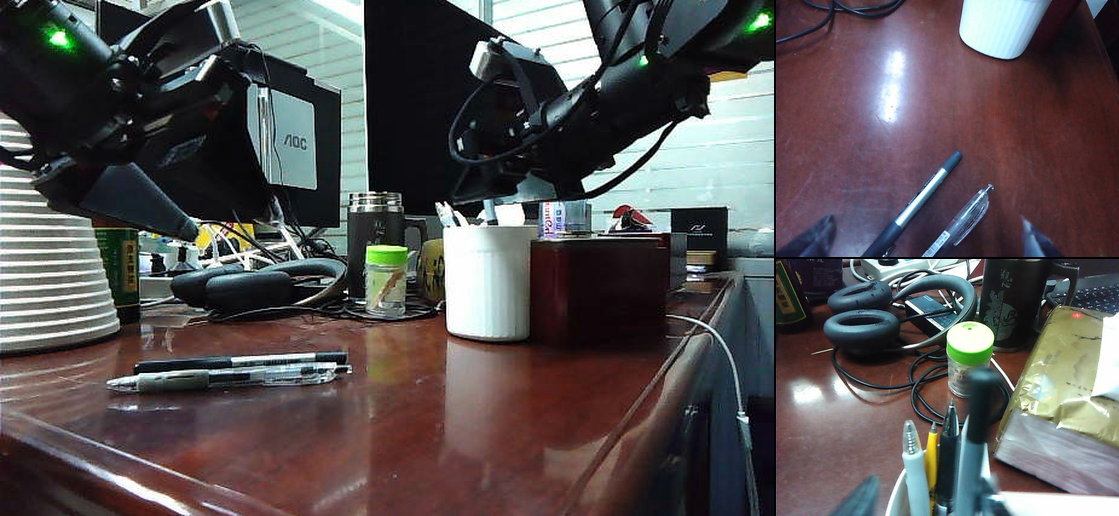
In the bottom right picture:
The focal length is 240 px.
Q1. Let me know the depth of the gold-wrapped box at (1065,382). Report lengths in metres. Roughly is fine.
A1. 0.19 m

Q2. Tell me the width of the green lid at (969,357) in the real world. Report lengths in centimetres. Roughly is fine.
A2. 5 cm

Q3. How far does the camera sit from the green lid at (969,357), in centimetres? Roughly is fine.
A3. 25 cm

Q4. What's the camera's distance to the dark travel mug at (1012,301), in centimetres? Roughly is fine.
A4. 31 cm

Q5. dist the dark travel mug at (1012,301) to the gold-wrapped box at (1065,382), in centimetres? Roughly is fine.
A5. 16 cm

